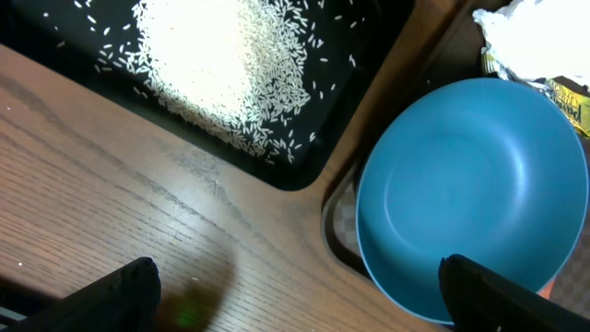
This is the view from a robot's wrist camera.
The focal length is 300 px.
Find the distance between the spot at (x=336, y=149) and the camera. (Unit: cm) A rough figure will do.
approximately 27 cm
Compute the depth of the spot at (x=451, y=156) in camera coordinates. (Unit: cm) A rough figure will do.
approximately 28 cm
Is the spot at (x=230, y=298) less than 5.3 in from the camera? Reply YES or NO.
NO
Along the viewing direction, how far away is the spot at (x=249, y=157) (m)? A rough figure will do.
approximately 0.25 m
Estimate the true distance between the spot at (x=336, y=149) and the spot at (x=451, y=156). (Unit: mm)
approximately 108 mm
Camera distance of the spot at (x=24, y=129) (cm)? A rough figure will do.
approximately 23 cm
